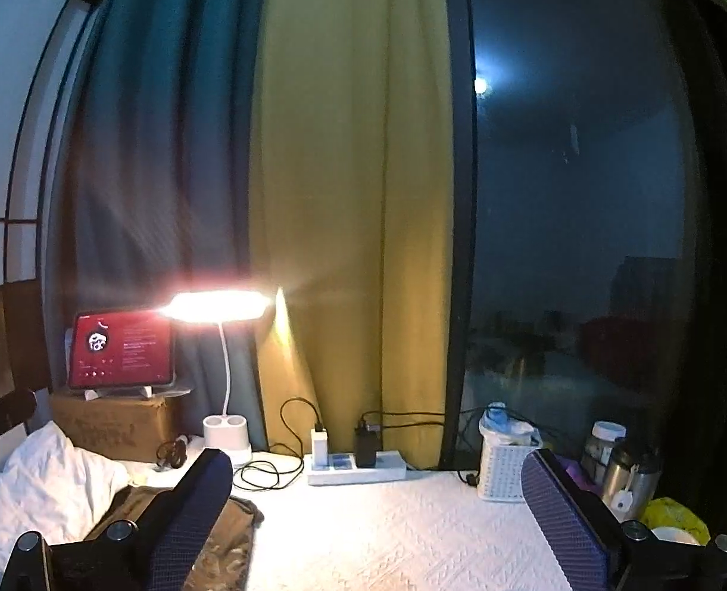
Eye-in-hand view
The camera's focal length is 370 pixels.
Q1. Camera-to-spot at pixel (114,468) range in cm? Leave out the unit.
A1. 48.5

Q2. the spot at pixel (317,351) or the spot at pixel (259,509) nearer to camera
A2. spot at pixel (259,509)

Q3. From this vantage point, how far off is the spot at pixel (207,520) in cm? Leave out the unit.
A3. 7.9

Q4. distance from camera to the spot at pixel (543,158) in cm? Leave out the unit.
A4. 63.9

